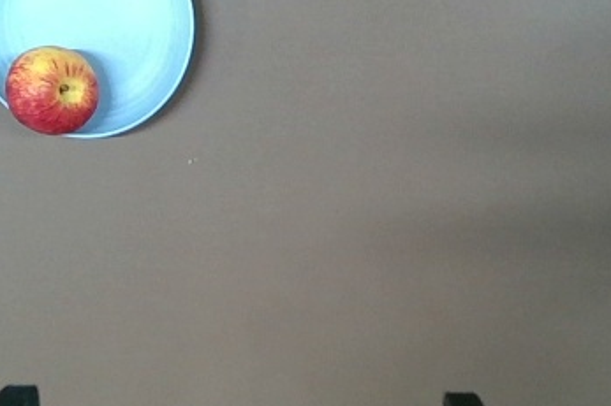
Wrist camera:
**Compared with panning right, does panning the camera left carry less or more chance of the apple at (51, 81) blocking the middle of the view?**
more

**Would a gripper entering from the right border of the photo reach the apple sooner than one entering from the left border?**
no

